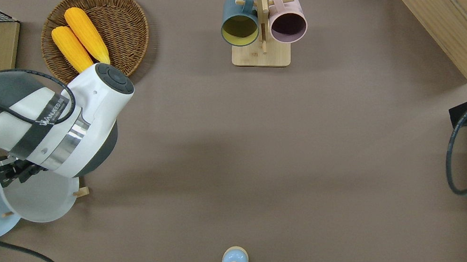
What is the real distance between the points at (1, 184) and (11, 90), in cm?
34.1
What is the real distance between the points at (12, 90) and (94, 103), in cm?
9.8
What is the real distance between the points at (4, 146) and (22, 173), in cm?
23.7
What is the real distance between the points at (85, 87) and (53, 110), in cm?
6.8
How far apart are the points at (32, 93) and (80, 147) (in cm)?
9.1
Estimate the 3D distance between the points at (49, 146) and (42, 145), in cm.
0.9
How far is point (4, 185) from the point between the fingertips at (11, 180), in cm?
2.3
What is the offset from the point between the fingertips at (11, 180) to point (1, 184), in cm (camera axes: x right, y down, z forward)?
0.2, 0.1, -2.6
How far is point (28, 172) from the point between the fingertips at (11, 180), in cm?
3.7
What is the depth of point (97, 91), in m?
0.488
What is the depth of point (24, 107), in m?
0.414
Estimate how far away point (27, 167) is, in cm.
59.7
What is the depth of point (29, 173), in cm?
65.1
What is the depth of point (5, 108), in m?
0.401
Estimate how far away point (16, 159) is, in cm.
57.8
